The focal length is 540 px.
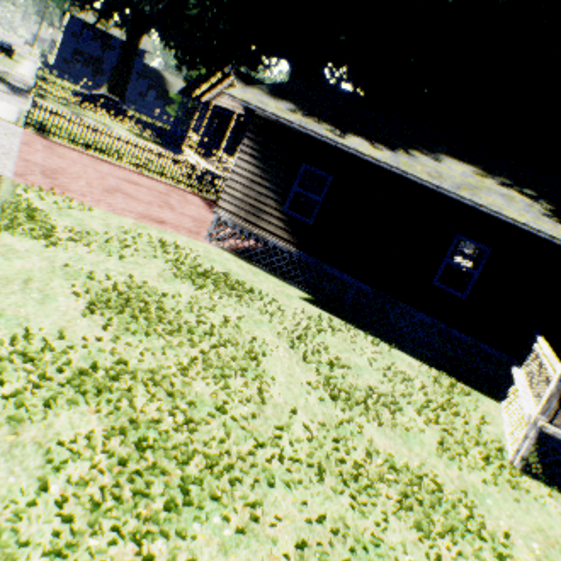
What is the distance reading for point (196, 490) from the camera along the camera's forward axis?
19.7 ft

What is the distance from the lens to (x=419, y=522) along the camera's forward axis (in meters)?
7.13

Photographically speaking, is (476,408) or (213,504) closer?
(213,504)

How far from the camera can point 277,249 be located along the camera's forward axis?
668 inches

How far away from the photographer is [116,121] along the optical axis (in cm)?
4405

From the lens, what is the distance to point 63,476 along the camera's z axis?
17.8 feet

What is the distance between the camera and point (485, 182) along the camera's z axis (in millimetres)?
15286

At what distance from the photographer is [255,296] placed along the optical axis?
13.9 m

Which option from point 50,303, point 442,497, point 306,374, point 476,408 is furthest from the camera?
point 476,408

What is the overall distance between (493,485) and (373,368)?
154 inches

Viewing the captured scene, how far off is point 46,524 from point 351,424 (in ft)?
17.8

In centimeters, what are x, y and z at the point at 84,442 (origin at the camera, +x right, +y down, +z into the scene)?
(-207, 172, 600)

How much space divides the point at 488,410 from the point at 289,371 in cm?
590

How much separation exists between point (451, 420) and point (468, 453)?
1.21m

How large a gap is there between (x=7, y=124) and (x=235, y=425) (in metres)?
19.6

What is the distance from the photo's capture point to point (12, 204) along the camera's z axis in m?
12.6

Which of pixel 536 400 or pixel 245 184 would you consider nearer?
pixel 536 400

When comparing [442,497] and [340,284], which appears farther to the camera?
[340,284]

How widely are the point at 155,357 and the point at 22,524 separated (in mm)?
3911

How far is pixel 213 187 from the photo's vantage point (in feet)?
88.8

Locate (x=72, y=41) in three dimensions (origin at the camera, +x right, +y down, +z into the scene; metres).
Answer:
(-26.56, -30.83, 70.65)

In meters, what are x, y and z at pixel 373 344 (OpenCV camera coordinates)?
(2.48, 1.66, 14.24)

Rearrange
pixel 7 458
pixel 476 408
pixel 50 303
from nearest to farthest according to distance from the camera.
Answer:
pixel 7 458
pixel 50 303
pixel 476 408
